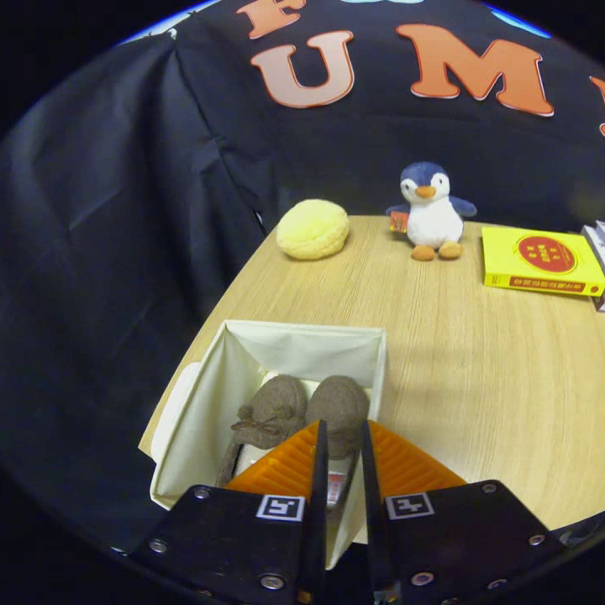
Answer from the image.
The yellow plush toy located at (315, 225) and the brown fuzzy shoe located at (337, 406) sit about 422 mm from each other.
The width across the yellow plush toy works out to 158 mm.
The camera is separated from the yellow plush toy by 551 mm.
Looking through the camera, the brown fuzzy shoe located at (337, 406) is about 297 mm away.
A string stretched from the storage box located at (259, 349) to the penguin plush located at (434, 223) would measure 433 mm.
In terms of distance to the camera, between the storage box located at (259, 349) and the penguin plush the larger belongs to the penguin plush.
